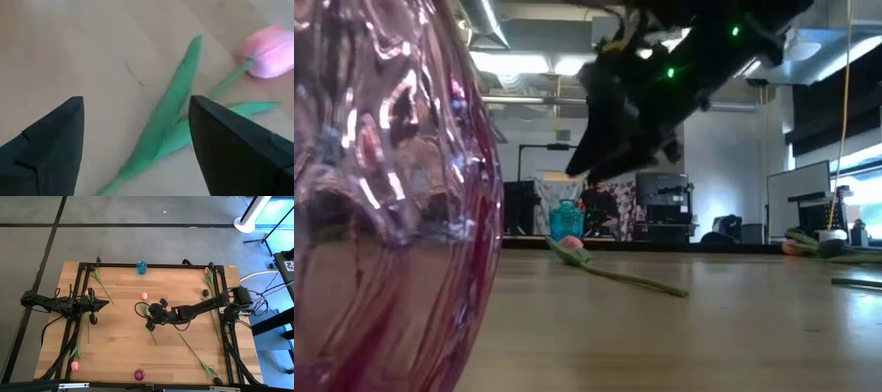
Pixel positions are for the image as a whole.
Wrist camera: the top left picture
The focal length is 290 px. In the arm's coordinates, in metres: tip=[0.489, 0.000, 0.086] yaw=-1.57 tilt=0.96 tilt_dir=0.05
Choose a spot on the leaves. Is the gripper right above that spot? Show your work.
Leaves: at (169, 111)
Where the gripper would land: (136, 169)
Gap right in the image ≈ 0.024 m
Gap up in the image ≈ 0.037 m
Image right, in the arm's axes = (cos(yaw), sin(yaw)) = (cos(-1.57), sin(-1.57)) = (0.001, -1.000)
Image up, in the arm's axes = (-sin(yaw), cos(yaw)) = (1.000, 0.001)
Move = gap right × image right + gap up × image up = 0.024 × (0.001, -1.000) + 0.037 × (1.000, 0.001) = (0.037, -0.024) m
New position = tip + move = (0.489, 0.000) + (0.037, -0.024) = (0.526, -0.024) m
Length of the move = √(0.037² + (-0.024)²) = 0.044 m
Lined up (within 0.02 m)? 0.044 ≥ 0.02, so no
